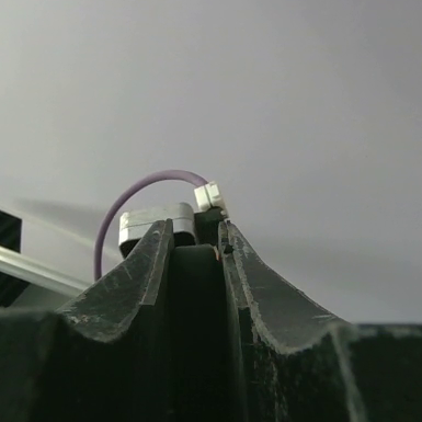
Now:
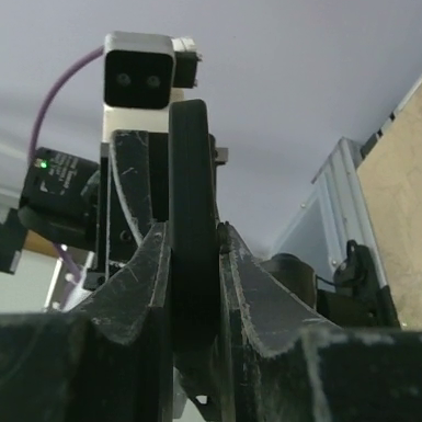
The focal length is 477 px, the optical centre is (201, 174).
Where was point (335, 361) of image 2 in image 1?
on the gripper
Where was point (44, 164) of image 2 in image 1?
moved
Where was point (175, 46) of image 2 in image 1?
moved
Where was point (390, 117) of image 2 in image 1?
out of view
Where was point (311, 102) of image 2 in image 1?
out of view
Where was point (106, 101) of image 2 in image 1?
moved
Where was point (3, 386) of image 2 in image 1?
on the gripper
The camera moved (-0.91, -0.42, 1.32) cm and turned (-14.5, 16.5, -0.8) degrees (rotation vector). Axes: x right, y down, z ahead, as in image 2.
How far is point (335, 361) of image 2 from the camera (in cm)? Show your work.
Match in image 1: it moves with the camera, so can't triangulate
Estimated depth ~ 3.3 cm
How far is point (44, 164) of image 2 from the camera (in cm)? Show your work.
Match in image 1: it moved, so can't triangulate
Estimated depth ~ 34.5 cm
